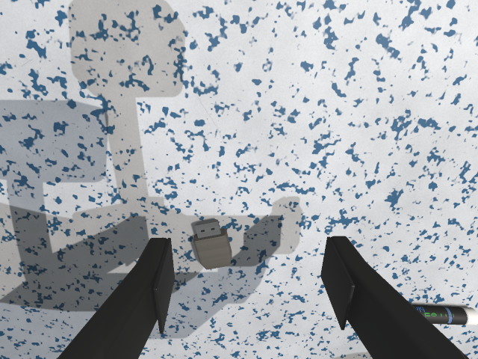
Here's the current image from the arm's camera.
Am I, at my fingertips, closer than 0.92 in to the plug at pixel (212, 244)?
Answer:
No.
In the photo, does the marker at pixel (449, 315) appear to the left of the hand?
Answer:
No.
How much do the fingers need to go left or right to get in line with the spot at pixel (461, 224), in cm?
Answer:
Right by 13.9 cm.
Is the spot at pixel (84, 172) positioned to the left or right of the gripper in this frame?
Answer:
Left.
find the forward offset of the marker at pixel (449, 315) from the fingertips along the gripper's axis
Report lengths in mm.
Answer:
34 mm.
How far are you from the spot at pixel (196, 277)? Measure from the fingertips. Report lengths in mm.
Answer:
79 mm.
